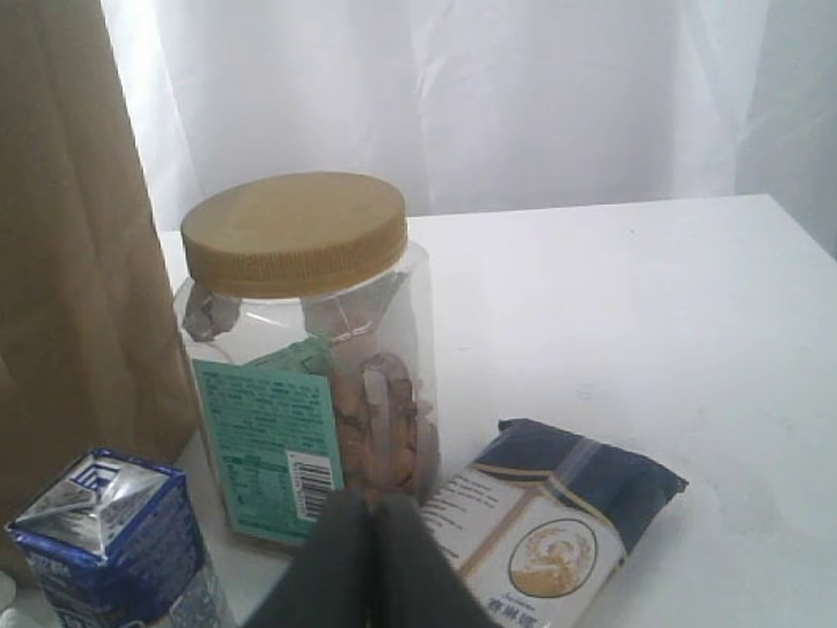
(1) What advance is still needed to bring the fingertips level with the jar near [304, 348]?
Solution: 7.9 in
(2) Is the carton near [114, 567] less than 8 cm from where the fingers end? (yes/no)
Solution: no
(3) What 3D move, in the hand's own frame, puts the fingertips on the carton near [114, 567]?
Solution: 3.3 in to the left / 3.4 in down / 4.5 in forward
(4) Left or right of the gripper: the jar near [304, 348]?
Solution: left
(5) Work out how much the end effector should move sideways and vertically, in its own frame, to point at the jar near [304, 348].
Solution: 1.0 in to the left / 1.6 in down
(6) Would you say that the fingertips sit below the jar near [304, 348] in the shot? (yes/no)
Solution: yes
